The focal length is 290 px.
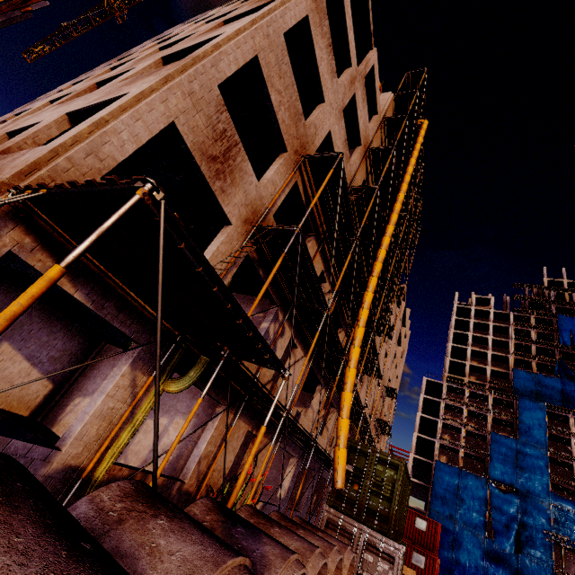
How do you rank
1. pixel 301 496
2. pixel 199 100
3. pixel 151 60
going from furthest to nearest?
pixel 301 496, pixel 151 60, pixel 199 100

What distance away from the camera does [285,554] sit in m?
2.73

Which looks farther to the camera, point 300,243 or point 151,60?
point 151,60

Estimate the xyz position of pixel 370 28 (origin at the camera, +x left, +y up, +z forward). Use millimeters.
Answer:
(-4724, 14735, 16344)

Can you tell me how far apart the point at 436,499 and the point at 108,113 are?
6529cm

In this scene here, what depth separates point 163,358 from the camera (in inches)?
269

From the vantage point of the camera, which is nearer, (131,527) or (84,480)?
(131,527)

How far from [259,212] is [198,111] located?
329 centimetres

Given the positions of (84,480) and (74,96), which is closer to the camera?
(84,480)

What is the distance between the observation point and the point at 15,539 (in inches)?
41.7

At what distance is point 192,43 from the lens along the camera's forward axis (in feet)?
29.4

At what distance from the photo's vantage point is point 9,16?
28812 millimetres

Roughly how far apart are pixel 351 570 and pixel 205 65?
11.3 metres

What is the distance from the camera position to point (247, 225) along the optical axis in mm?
8891

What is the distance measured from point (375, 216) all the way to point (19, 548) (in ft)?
57.2

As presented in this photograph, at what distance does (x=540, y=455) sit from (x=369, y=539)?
60.3 metres

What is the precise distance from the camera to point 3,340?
10375 millimetres

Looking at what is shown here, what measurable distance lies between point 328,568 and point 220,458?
6.32 meters

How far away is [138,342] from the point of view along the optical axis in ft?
20.4

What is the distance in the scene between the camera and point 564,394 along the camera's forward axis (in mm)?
55781

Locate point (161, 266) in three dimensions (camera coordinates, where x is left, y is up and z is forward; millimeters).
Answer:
(1177, 197, 2680)

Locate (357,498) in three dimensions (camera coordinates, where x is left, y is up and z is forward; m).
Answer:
(-2.72, -8.24, 11.24)

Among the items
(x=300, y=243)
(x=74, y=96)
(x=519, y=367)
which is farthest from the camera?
(x=519, y=367)
